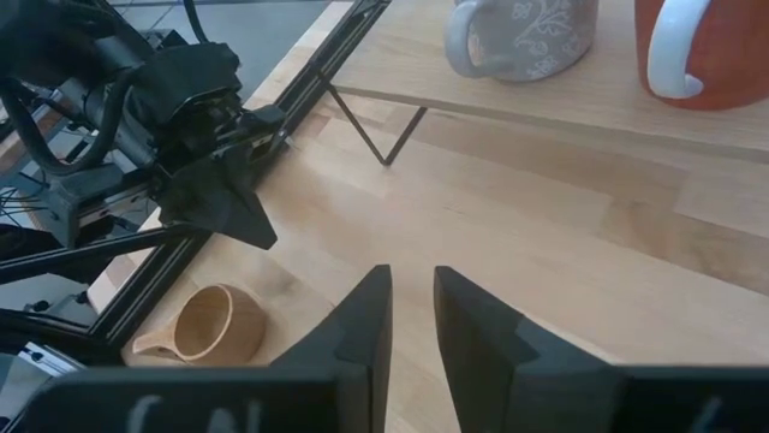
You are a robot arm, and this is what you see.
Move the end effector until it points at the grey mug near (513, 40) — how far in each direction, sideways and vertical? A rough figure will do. 3 inches right / 3 inches up
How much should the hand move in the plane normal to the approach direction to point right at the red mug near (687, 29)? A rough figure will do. 5 inches right / 3 inches up
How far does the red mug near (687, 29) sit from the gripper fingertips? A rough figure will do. 7 inches
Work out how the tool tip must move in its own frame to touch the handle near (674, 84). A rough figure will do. 5 inches right / 2 inches up / 4 inches forward
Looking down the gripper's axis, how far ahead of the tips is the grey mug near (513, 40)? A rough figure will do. 7 inches
